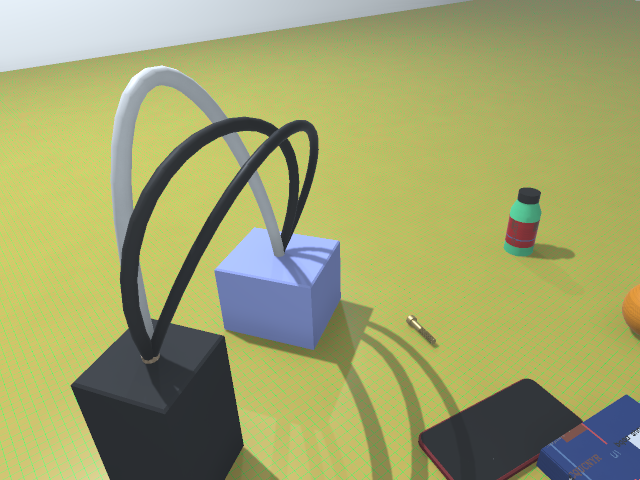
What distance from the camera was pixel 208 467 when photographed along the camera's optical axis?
0.416 meters

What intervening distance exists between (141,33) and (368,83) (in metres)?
1.277

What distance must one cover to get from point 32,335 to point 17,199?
467 mm

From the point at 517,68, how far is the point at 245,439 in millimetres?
1729

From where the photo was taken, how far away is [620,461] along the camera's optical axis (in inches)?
16.91

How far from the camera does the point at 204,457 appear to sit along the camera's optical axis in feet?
1.333

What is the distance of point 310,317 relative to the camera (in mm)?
565

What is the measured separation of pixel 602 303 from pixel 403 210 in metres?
0.353

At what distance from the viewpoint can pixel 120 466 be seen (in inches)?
16.00

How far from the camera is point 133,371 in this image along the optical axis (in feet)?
1.227

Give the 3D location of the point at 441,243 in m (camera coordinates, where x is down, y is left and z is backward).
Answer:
(0.006, -0.194, -0.788)

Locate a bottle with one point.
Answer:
(523,223)

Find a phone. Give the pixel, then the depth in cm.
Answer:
[498,433], 47.5 cm

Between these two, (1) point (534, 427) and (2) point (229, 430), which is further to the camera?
(1) point (534, 427)

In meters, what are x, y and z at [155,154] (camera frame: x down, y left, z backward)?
(-0.202, 0.389, -1.170)

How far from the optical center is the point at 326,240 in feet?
2.051

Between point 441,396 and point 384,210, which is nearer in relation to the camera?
point 441,396

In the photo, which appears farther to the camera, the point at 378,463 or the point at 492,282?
the point at 492,282

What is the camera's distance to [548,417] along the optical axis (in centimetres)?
48.9
